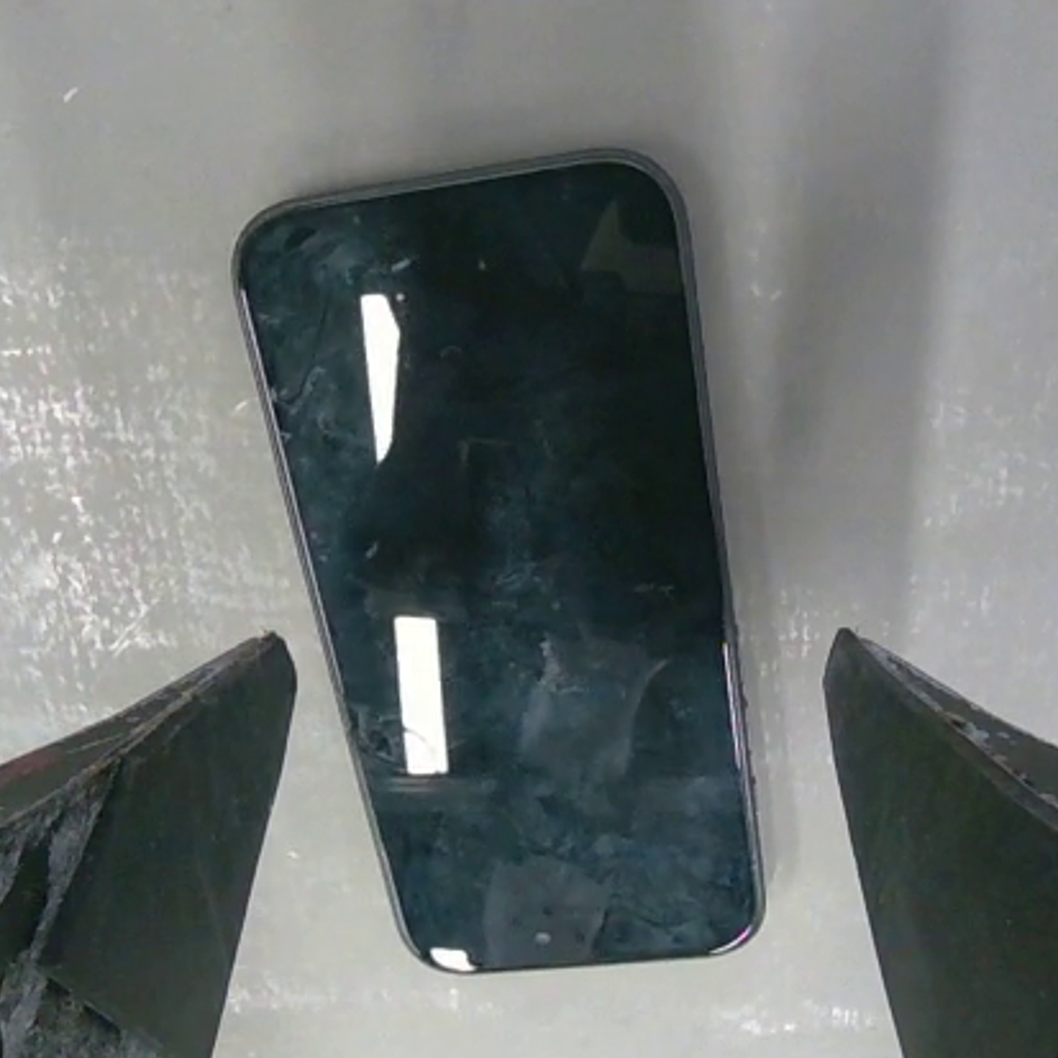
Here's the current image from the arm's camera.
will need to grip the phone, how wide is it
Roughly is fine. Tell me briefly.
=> Somewhere near 7 centimetres.
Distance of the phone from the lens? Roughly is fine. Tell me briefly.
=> It's about 16 centimetres away.
